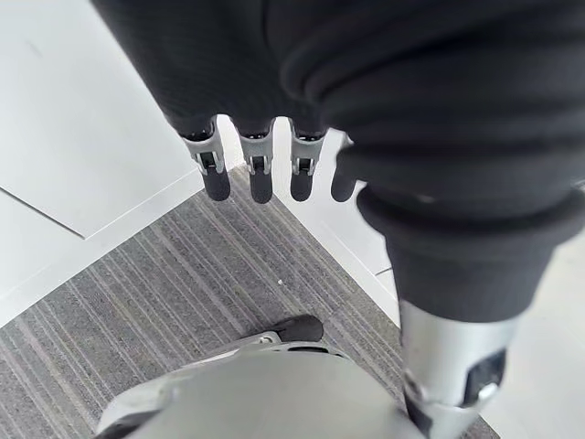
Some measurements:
The picture puts point (189, 114) at a depth of 9.2 centimeters.
The z-distance from the camera to point (184, 209) is 65.6 centimeters.
The estimated depth of point (135, 347) from the camera is 56.5 centimeters.
The real-world distance between point (330, 240) and point (125, 148) is approximately 40.1 centimeters.
The estimated depth of point (125, 148) from the camera is 38.3 centimeters.
The distance separating point (189, 114) and point (184, 209) is roughly 61.2 centimeters.
